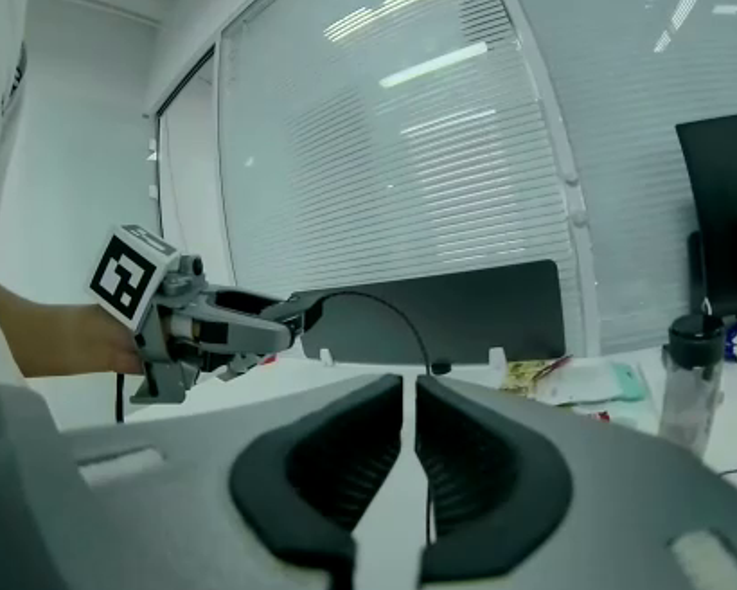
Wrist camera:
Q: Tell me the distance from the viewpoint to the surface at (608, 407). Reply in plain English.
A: The estimated depth of the surface at (608, 407) from the camera is 35.4 cm.
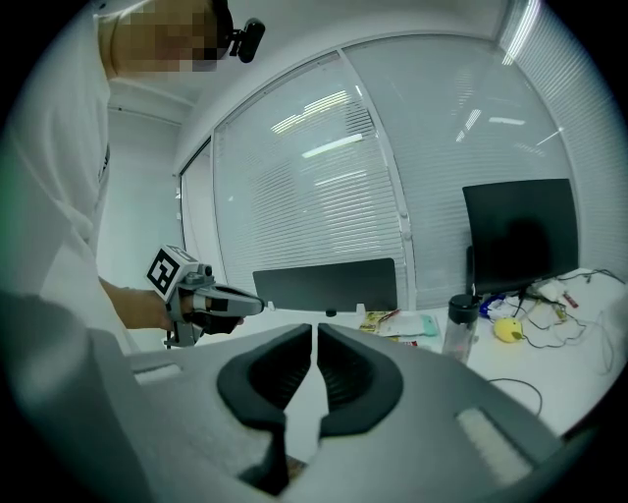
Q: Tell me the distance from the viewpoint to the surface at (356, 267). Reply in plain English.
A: The estimated depth of the surface at (356, 267) from the camera is 63.4 cm.
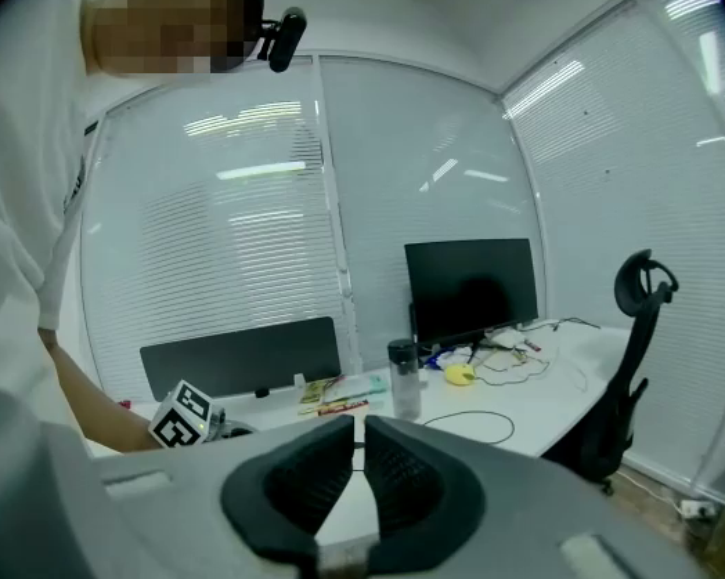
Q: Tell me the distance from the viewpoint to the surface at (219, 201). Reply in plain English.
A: The estimated depth of the surface at (219, 201) from the camera is 70.9 cm.
